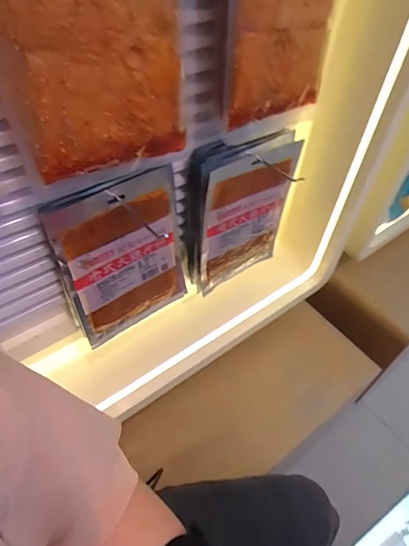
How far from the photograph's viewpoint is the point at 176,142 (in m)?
0.398

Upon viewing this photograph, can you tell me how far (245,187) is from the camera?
0.540 meters

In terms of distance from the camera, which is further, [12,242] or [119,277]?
[119,277]

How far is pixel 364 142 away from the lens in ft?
1.878

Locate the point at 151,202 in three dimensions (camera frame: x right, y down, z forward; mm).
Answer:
(-69, -93, 489)

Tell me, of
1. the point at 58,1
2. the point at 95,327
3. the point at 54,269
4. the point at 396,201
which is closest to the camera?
the point at 58,1

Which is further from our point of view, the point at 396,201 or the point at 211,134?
the point at 396,201

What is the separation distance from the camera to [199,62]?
1.419 ft

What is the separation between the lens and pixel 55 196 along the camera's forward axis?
42.0 cm

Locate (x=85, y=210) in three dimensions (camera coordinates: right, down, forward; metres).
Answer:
(-0.138, -0.073, 0.431)

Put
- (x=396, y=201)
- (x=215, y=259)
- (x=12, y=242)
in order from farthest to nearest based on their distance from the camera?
(x=396, y=201) > (x=215, y=259) > (x=12, y=242)

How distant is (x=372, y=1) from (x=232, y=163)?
0.299m

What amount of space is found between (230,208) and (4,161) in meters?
0.301

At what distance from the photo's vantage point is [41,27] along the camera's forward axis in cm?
27.5

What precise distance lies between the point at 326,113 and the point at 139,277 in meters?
0.422

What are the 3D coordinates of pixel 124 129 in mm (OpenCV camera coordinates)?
(-75, -134, 348)

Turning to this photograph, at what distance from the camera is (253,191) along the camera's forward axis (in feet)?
1.832

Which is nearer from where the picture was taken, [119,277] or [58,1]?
[58,1]

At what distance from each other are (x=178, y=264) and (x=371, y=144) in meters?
0.350

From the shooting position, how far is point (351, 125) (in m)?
0.638

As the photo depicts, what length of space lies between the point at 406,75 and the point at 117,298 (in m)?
0.500

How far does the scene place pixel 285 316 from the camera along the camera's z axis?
0.755 meters

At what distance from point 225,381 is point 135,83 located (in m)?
0.520
